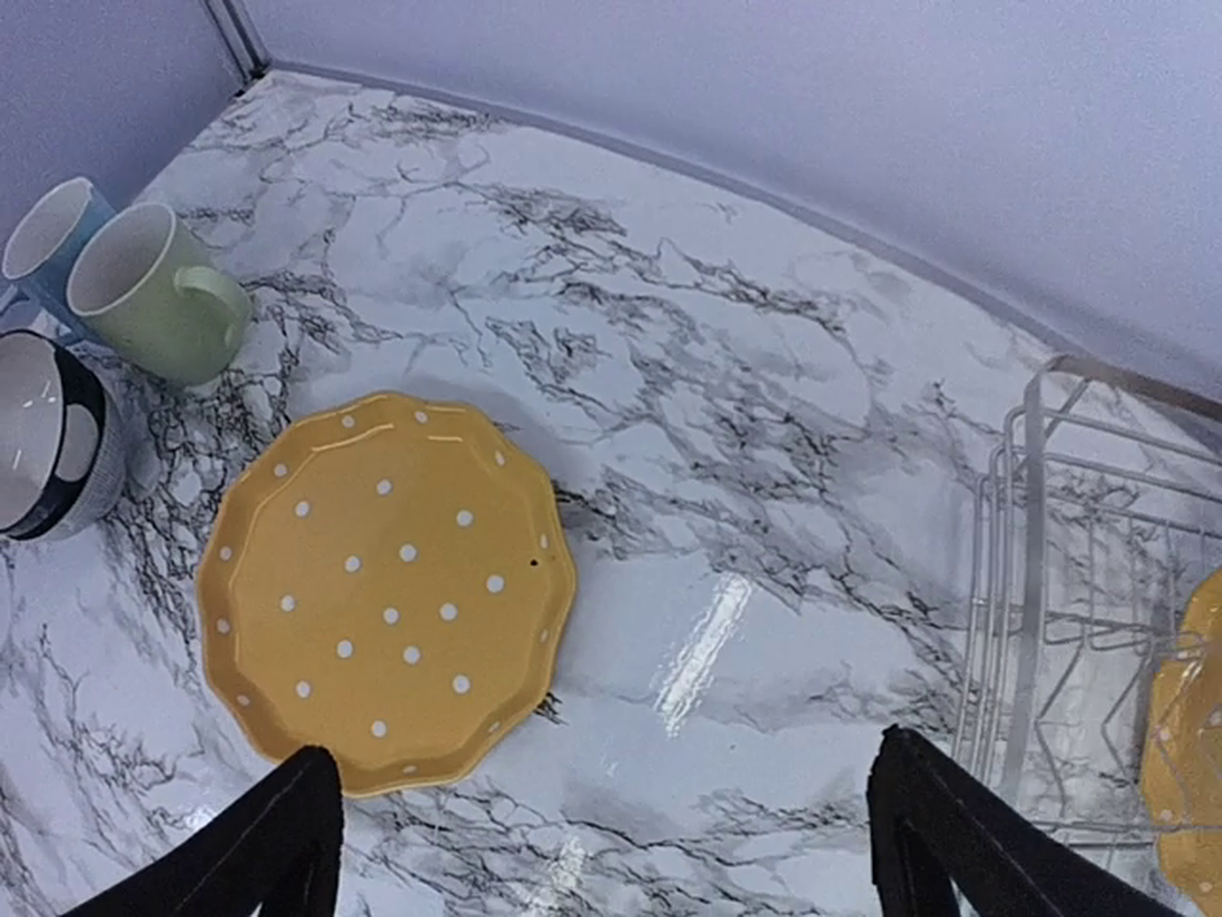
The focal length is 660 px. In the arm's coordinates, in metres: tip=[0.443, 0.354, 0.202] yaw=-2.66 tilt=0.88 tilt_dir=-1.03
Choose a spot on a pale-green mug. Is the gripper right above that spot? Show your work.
Pale-green mug: at (146, 287)
Where the gripper would land: (630, 755)
Gap right in the picture ≈ -0.239 m
Gap up in the picture ≈ 0.206 m
Picture right, in the arm's axes = (cos(yaw), sin(yaw)) = (cos(-2.66), sin(-2.66)) = (-0.886, -0.463)
Picture up, in the arm's axes = (-sin(yaw), cos(yaw)) = (0.463, -0.886)
Move = gap right * picture right + gap up * picture up = -0.239 * (-0.886, -0.463) + 0.206 * (0.463, -0.886) = (0.307, -0.072) m
Target = tip + move = (0.443, 0.354) + (0.307, -0.072) = (0.750, 0.282) m
Length of the move = sqrt(0.307^2 + (-0.072)^2) = 0.315 m
Lined up (within 0.02 m)? 0.315 >= 0.02, so no
